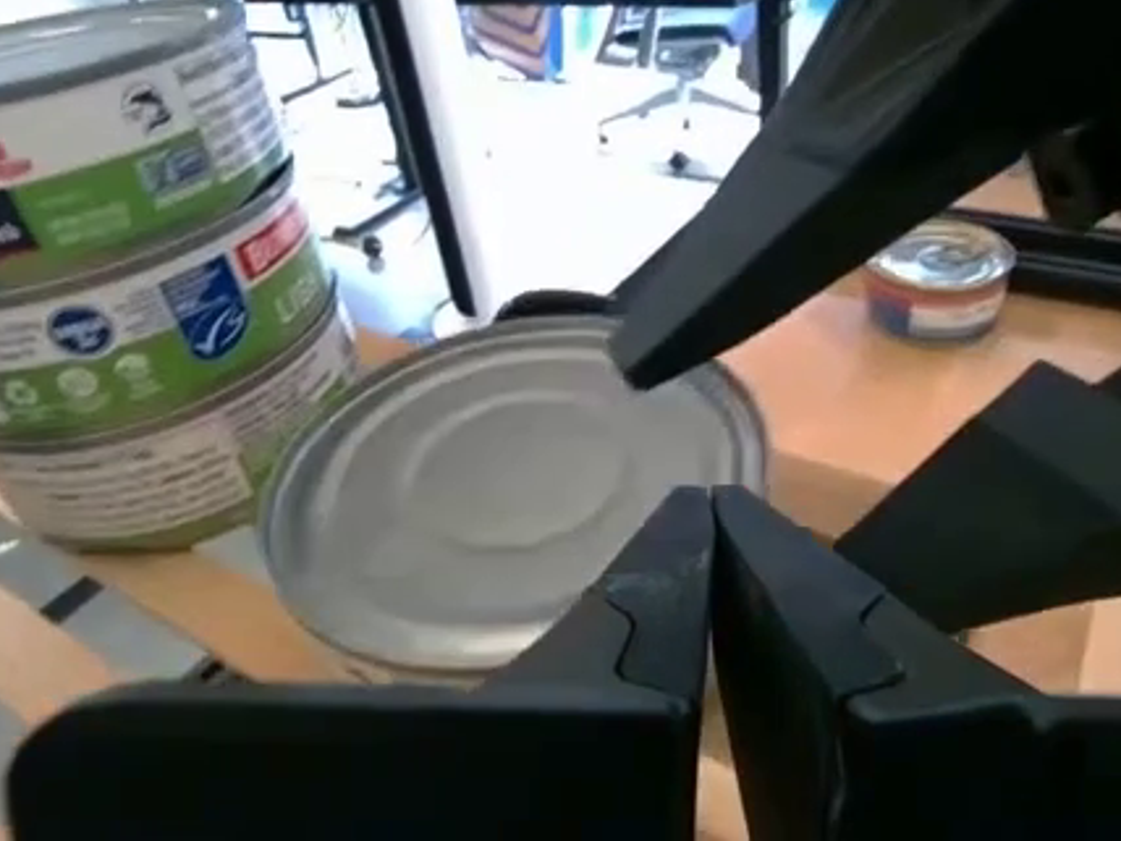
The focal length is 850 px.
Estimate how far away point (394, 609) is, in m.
0.129
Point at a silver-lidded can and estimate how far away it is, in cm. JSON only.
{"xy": [933, 281], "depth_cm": 48.8}
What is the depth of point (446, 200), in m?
2.050
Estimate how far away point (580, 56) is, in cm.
326.8
